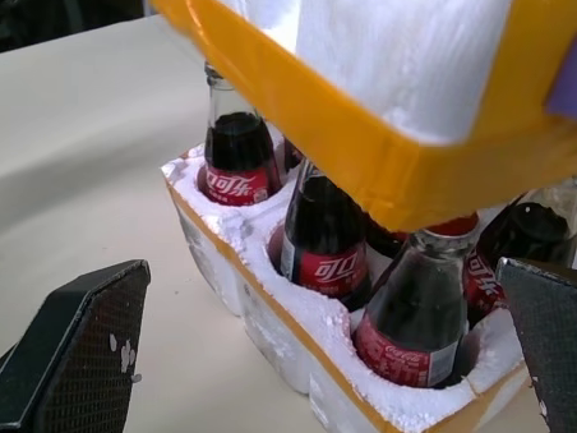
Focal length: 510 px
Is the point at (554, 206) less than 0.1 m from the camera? nope
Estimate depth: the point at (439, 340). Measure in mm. 234 mm
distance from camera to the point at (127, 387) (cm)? 8.2 cm
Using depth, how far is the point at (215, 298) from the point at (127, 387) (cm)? 31.2 cm
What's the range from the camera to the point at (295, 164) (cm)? 37.2 cm
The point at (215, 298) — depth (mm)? 390 mm
